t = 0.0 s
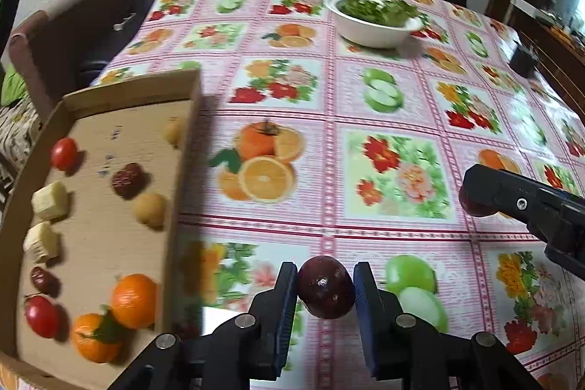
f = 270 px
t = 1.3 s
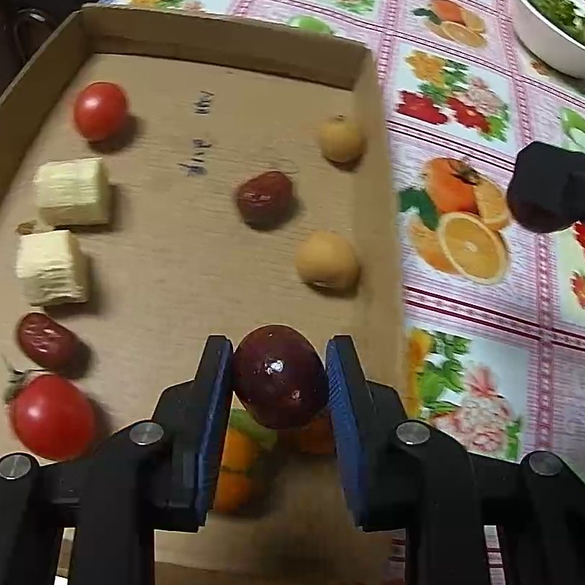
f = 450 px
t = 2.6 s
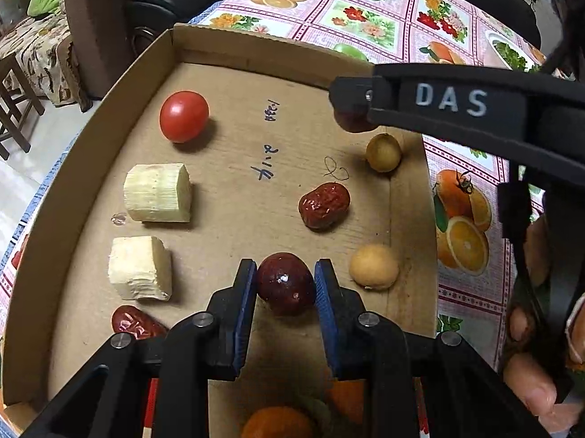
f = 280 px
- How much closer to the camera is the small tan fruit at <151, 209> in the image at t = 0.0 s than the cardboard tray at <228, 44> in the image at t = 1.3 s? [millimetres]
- 118 millimeters
